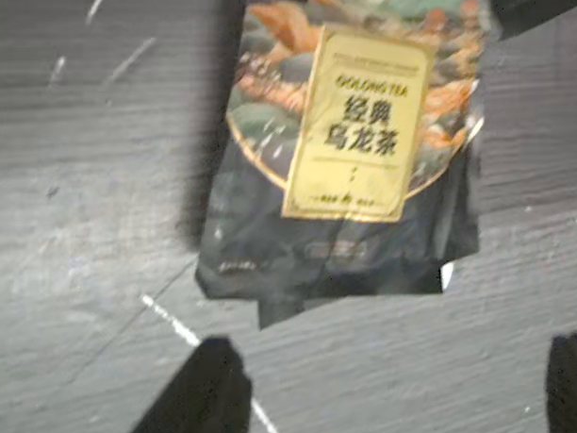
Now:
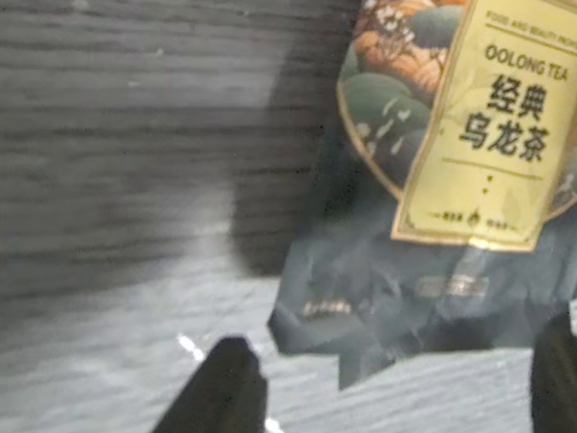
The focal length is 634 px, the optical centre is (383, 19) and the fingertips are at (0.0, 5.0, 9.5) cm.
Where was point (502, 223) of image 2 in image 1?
[369, 201]
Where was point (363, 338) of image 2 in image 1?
[267, 287]
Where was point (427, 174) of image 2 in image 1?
[304, 170]
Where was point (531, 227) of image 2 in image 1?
[394, 203]
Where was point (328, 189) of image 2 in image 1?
[230, 184]
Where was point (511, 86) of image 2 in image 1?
[361, 103]
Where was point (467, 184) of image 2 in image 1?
[336, 175]
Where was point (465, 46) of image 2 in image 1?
[320, 79]
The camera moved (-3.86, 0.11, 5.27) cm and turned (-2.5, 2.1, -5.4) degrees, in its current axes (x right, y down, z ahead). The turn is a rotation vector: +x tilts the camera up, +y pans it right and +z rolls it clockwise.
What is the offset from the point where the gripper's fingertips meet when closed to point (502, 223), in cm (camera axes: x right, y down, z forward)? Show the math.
In image 1: (369, 201)
Lens distortion: small
Corrected for the turn = (369, 201) rotated by (2.5, -2.1, 5.4) degrees = (330, 169)
Parallax in x = 330 - 502 = -172 px
Pixels from centre = 330 - 383 = -53 px
Depth = (focal length · move right - pixels from centre · move ahead) / parallax = (634 · (-3.86) - (-53) · 5.27) / (-172) = (-2447.24 - (-279.31)) / (-172) = -2167.93 / (-172) = 12.6 cm
Right of the camera ≈ 2.4 cm
Down from the camera ≈ 3.8 cm
From the fingertips = (right, down, depth) - fingertips = (2.4, 3.8, 12.6) - (0.0, 5.0, 9.5) = (2.4, -1.2, 3.1) cm
Between the fingers? no
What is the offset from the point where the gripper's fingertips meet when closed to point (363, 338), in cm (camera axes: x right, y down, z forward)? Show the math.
In image 1: (267, 287)
Lens distortion: small
Corrected for the turn = (267, 287) rotated by (2.5, -2.1, 5.4) degrees = (222, 244)
Parallax in x = 222 - 363 = -141 px
Pixels from centre = 222 - 383 = -161 px
Depth = (focal length · move right - pixels from centre · move ahead) / parallax = (634 · (-3.86) - (-161) · 5.27) / (-141) = (-2447.24 - (-848.47)) / (-141) = -1598.77 / (-141) = 11.3 cm
Right of the camera ≈ -0.4 cm
Down from the camera ≈ 5.3 cm
From the fingertips = (right, down, depth) - fingertips = (-0.4, 5.3, 11.3) - (0.0, 5.0, 9.5) = (-0.4, 0.3, 1.8) cm
Between the fingers? maybe
